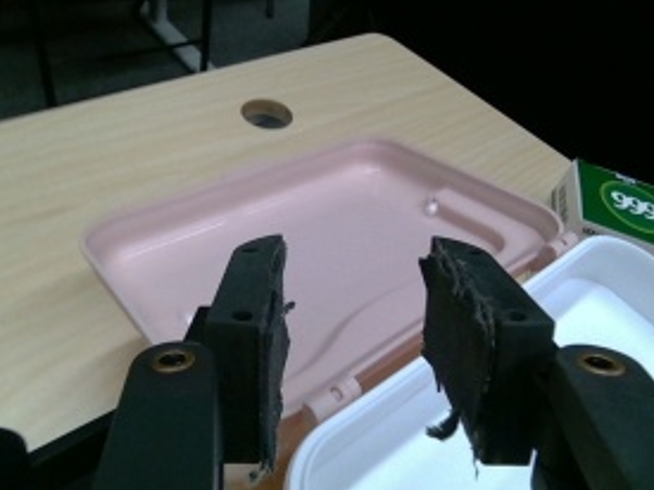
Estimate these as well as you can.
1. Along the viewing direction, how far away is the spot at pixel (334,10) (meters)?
Approximately 1.427 m.
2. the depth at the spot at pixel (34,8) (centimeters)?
About 106.8 cm from the camera.
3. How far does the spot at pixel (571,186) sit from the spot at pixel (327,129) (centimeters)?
Somewhere around 22.1 cm.
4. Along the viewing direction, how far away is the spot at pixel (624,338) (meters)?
Roughly 0.256 m.
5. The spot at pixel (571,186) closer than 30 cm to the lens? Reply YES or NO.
NO
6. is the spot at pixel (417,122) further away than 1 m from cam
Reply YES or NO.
NO
